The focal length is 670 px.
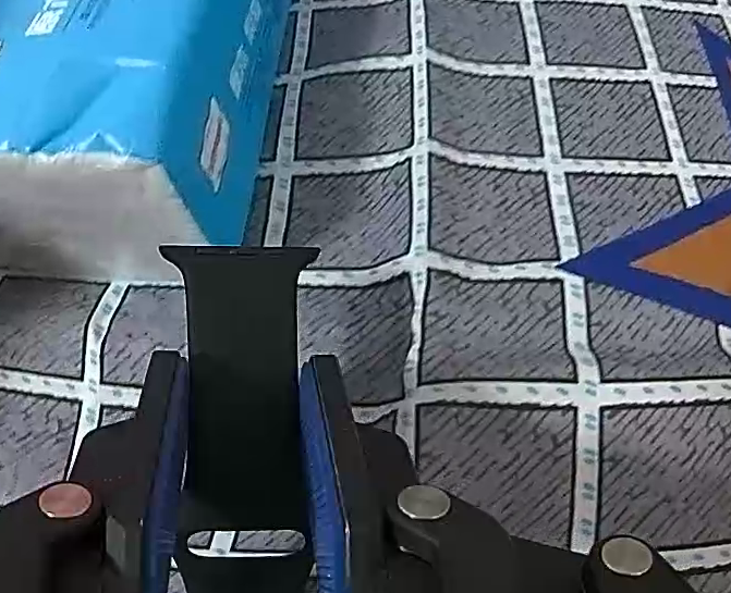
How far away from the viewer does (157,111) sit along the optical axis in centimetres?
13.9

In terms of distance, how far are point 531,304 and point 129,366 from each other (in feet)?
0.342

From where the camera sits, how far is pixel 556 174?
7.50 inches

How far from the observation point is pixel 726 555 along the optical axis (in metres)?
0.132

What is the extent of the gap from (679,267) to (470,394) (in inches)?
2.82

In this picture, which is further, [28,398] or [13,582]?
[28,398]

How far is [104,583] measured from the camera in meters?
0.070

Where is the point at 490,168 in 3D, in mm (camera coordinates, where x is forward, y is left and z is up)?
(191, -37, 36)

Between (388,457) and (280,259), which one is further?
(280,259)

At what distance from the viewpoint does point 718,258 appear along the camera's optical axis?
0.171 m

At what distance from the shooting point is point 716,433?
14.3 centimetres

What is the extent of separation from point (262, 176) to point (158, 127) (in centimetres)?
6.2

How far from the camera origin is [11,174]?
5.56 inches

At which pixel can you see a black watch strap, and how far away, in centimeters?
(241, 333), 12.3 centimeters

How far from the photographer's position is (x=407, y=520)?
80 millimetres

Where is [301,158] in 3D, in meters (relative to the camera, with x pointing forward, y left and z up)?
(0.199, 0.019, 0.042)

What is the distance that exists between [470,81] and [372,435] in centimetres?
14.5

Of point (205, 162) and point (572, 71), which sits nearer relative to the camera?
point (205, 162)
